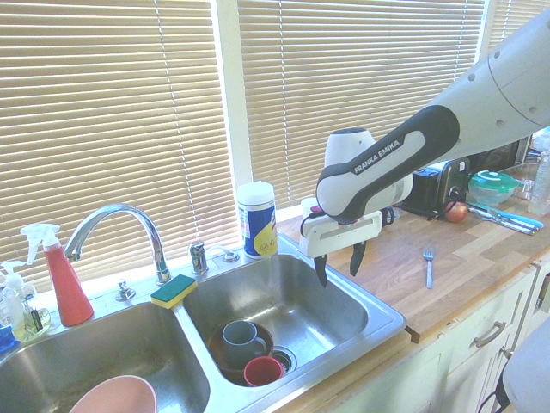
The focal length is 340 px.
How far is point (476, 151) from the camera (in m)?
0.425
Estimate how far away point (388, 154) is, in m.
0.461
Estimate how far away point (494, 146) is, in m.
0.420
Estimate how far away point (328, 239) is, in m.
0.712
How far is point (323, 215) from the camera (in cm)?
69.8
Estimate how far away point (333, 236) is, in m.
0.715
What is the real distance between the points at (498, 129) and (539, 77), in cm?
6.3
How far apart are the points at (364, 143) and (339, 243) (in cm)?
22.6
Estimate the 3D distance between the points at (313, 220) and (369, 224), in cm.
14.3
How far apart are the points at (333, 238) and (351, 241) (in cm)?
5.5
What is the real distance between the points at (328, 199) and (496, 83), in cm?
26.5
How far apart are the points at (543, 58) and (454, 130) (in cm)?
10.3
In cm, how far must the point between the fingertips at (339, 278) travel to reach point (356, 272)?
4.3
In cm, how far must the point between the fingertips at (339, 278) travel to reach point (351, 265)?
4.5
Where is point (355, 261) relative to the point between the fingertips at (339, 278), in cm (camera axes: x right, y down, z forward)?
3.7, -4.2, -0.7
